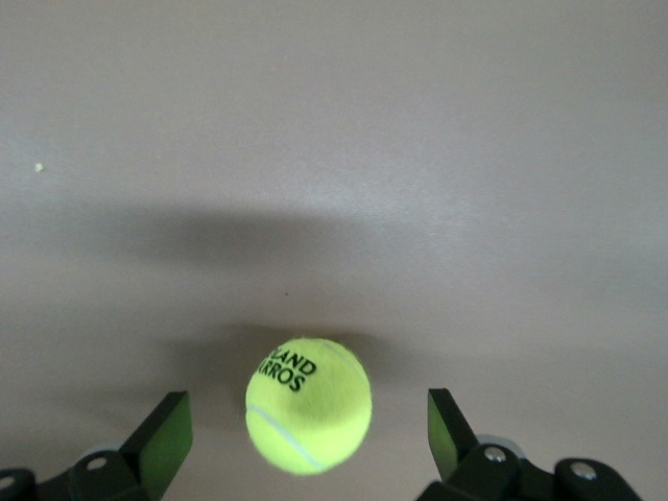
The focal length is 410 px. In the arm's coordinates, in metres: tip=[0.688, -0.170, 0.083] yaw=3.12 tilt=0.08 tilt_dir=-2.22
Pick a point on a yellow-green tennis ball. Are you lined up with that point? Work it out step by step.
Yellow-green tennis ball: at (309, 390)
Going straight down, the gripper lands at: (310, 373)
Gap right in the image ≈ -0.001 m
Gap up in the image ≈ -0.007 m
Image right, in the arm's axes = (cos(yaw), sin(yaw)) = (cos(3.12), sin(3.12)) = (-1.000, 0.022)
Image up, in the arm's axes = (-sin(yaw), cos(yaw)) = (-0.022, -1.000)
Move = gap right × image right + gap up × image up = -0.001 × (-1.000, 0.022) + (-0.007) × (-0.022, -1.000) = (0.001, 0.007) m
New position = tip + move = (0.688, -0.170) + (0.001, 0.007) = (0.689, -0.163) m
Length of the move = √(0.001² + 0.007²) = 0.007 m
Lined up (within 0.02 m)? 0.007 < 0.02, so yes
